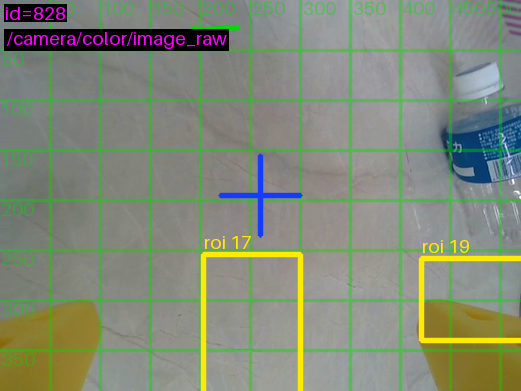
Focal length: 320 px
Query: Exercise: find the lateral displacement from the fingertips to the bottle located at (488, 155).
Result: Looks like 19 cm to the right.
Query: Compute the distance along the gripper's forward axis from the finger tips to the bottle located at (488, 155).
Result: Approx. 18 cm.
